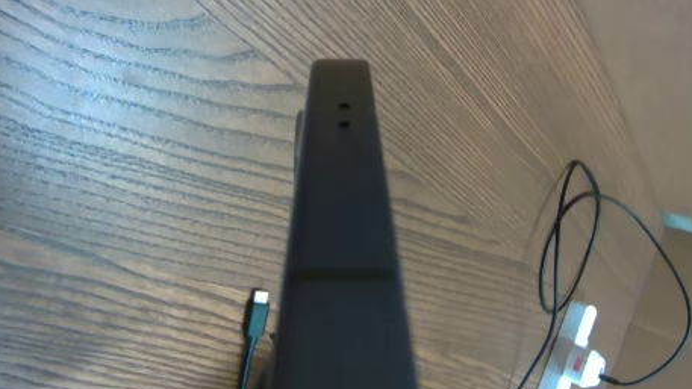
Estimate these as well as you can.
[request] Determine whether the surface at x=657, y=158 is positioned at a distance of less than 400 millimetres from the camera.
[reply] no
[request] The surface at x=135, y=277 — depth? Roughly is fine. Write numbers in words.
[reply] two hundred thirty-five millimetres
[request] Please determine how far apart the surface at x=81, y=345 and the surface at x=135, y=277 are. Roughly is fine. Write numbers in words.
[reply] thirty-eight millimetres
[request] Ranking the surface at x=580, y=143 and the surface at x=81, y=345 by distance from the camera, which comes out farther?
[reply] the surface at x=580, y=143
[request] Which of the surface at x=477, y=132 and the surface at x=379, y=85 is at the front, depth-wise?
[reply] the surface at x=379, y=85
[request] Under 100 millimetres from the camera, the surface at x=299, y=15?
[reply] no
